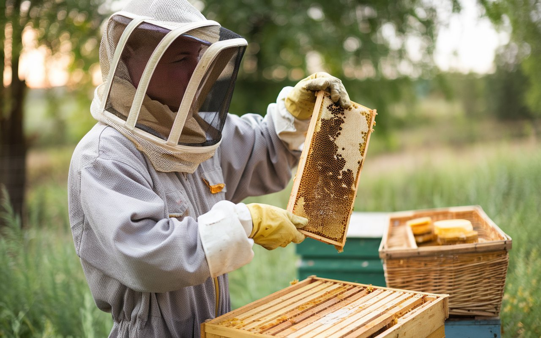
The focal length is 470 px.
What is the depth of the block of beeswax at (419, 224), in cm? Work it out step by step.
Edge pixels: (406, 223), (431, 218)
Actual size ≈ 18.0 cm
Size in pixels = √((431 - 406)² + (223 - 218)²) = 25 px
Distance = focal length × actual size / size in pixels = 470 × 18.0 / 25 = 338.4 cm
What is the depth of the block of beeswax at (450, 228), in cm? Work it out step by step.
Edge pixels: (433, 228), (472, 225)
Actual size ≈ 25.3 cm
Size in pixels = √((472 - 433)² + (228 - 225)²) = 39 px
Distance = focal length × actual size / size in pixels = 470 × 25.3 / 39 = 304.9 cm
